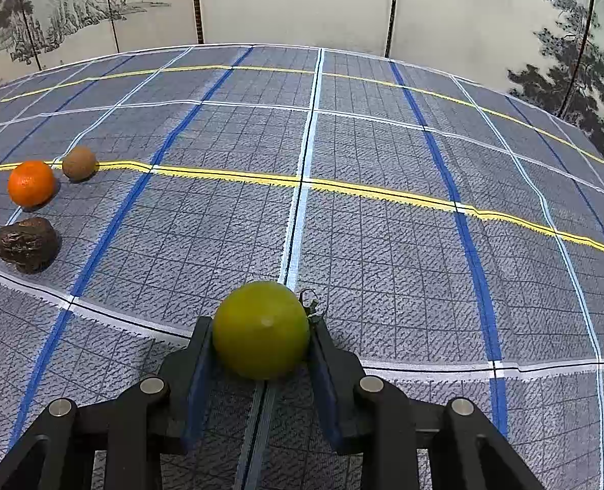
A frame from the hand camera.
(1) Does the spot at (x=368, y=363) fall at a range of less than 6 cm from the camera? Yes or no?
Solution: No.
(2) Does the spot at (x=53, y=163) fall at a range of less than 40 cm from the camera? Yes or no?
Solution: Yes.
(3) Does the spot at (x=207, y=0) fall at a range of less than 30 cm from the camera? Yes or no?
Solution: No.
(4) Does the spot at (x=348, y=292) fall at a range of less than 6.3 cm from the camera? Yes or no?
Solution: No.
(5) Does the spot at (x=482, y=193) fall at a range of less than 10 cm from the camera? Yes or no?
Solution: No.
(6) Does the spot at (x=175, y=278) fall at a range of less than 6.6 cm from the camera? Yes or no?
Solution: No.
